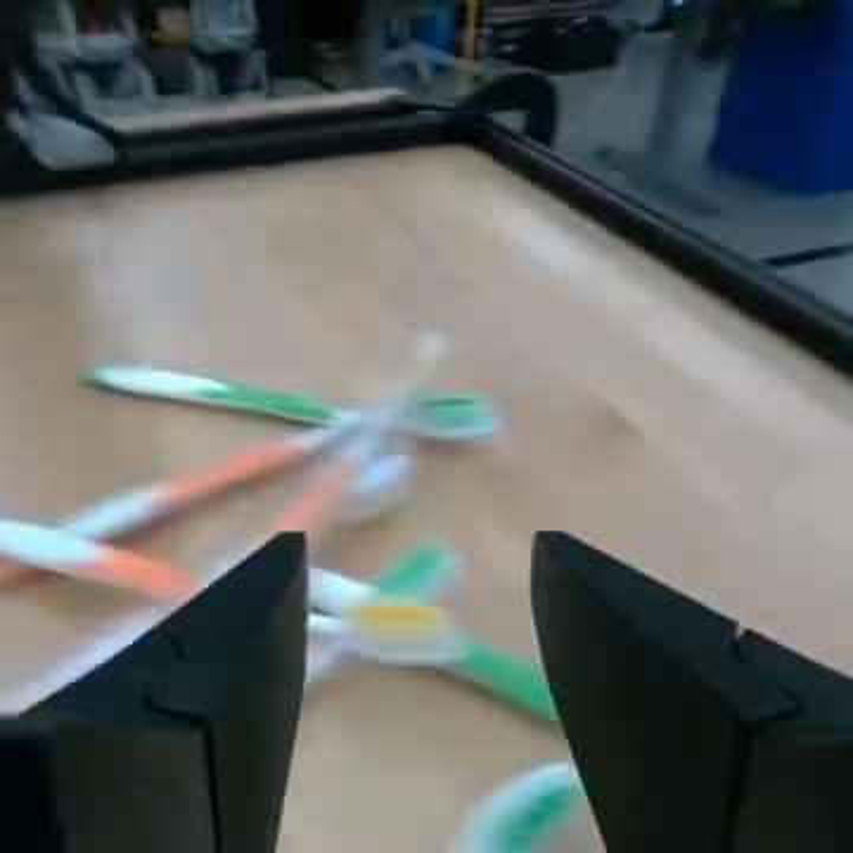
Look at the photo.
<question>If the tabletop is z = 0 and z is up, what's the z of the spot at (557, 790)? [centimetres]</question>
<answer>1.7 cm</answer>
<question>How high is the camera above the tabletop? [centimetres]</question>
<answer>19.4 cm</answer>
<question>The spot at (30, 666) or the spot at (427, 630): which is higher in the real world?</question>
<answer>The spot at (427, 630)</answer>
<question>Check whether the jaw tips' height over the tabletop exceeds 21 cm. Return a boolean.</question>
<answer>False</answer>
